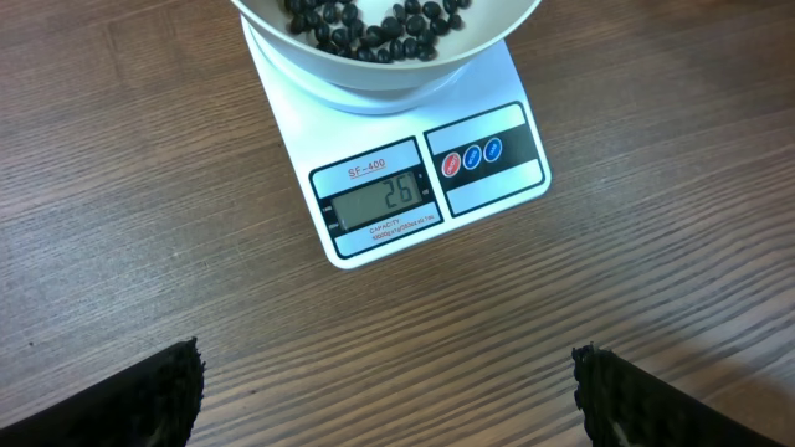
Q: Sideways move to line up with the white bowl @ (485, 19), please. (Unit: cm)
A: Right by 4.8 centimeters
Q: How far ahead of the fingertips is the white scale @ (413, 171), measured along the gripper's pointing direction? (Unit: cm)
A: 16.1 centimeters
Q: Tell me how much farther the gripper must advance to line up with the white bowl. (Unit: cm)
A: 17.6 centimeters
